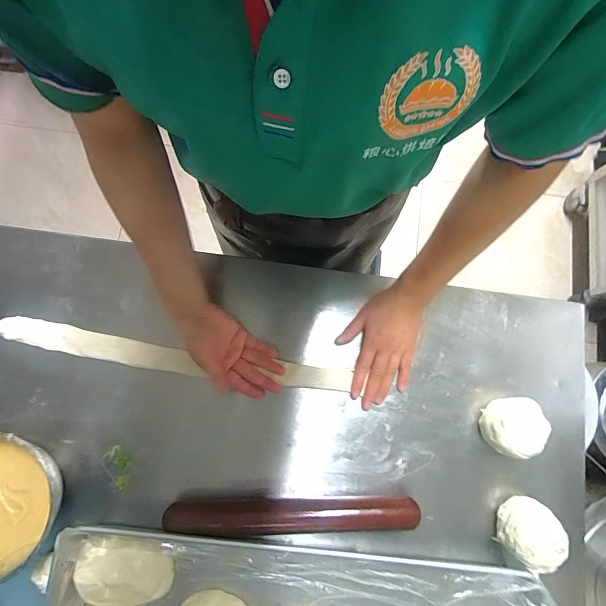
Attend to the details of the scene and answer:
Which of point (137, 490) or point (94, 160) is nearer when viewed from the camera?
point (94, 160)

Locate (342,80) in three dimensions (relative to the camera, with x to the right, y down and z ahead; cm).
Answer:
(2.1, -11.5, 18.3)

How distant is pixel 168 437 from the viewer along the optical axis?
1.596ft

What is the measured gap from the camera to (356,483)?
0.474 metres

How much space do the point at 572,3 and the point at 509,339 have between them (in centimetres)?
46.0

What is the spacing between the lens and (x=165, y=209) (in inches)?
15.76

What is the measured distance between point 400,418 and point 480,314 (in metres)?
0.199

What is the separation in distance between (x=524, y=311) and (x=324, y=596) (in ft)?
1.623

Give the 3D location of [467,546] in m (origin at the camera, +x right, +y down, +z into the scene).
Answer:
(0.227, 0.334, 0.472)

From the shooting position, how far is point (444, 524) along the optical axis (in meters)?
0.473

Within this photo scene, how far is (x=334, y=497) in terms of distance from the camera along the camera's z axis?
1.537 ft

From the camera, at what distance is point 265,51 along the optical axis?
18.3cm

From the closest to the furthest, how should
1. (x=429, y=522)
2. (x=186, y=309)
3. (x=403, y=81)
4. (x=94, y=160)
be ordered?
(x=403, y=81) → (x=94, y=160) → (x=186, y=309) → (x=429, y=522)

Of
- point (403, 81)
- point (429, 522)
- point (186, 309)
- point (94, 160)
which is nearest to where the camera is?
point (403, 81)

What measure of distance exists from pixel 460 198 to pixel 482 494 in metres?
0.412

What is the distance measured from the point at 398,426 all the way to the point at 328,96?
0.433 m

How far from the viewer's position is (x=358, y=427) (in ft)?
1.608

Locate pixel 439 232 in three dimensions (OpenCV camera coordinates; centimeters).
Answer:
(16.6, -8.5, 42.4)

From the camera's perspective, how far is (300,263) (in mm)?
720

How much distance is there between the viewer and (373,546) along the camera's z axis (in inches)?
18.19

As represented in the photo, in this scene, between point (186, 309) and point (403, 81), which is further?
point (186, 309)

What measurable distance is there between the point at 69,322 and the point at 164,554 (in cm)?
34.7
